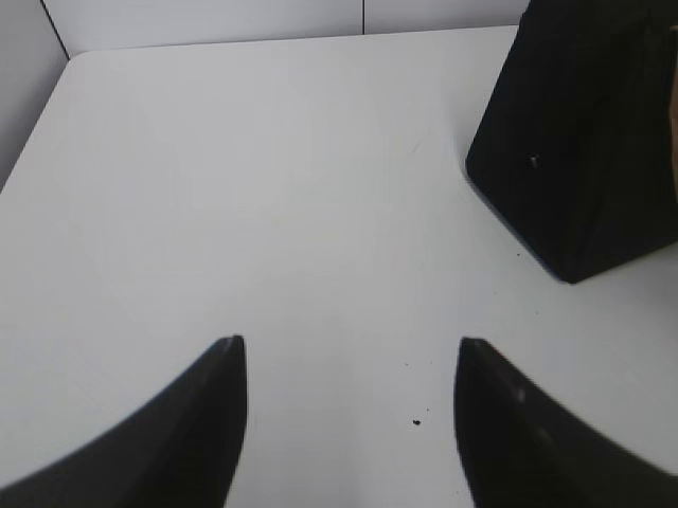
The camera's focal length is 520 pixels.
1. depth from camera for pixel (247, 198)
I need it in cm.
47.0
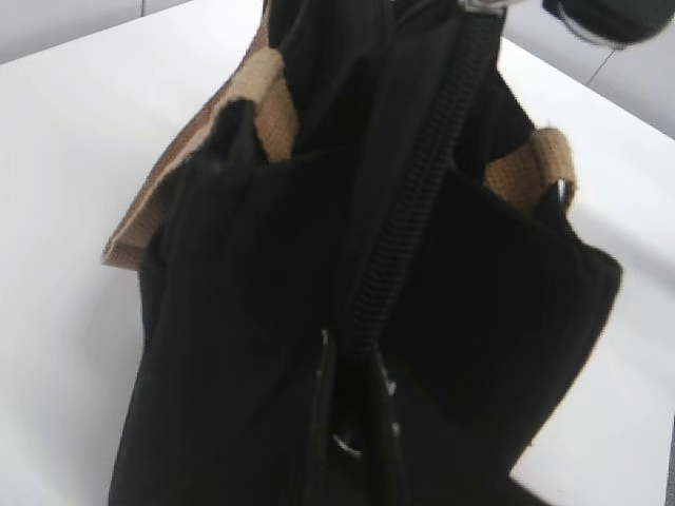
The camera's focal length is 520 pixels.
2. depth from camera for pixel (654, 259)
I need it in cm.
41.6
